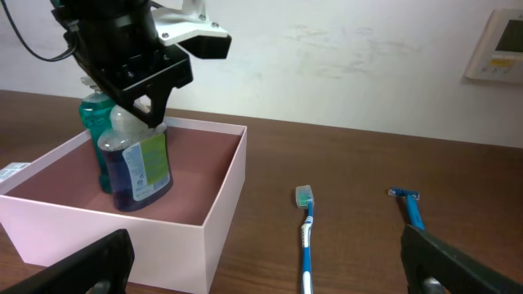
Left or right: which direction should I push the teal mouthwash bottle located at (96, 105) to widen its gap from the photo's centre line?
left
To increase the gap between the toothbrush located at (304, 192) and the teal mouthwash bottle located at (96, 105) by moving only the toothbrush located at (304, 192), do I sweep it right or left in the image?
right
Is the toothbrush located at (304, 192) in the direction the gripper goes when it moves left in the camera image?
no
